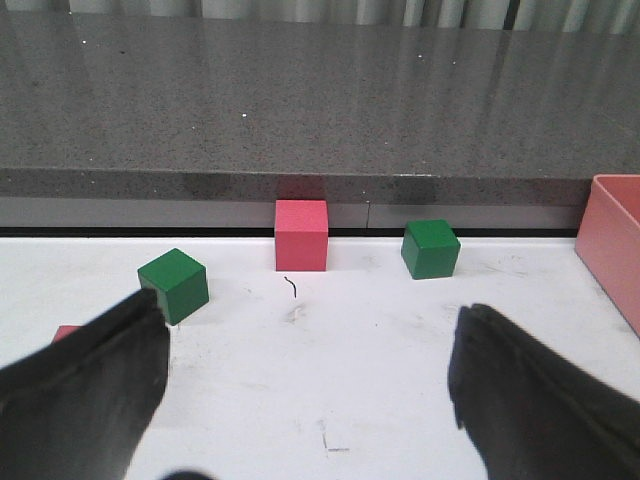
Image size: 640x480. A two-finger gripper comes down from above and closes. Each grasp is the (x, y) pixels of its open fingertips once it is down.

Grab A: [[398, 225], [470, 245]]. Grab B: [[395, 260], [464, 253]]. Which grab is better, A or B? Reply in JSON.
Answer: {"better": "B", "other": "slips"}

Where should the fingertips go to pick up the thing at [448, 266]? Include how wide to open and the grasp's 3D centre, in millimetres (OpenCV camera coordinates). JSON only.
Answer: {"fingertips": [[390, 245], [467, 264]], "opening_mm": 90, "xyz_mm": [127, 43, 579]}

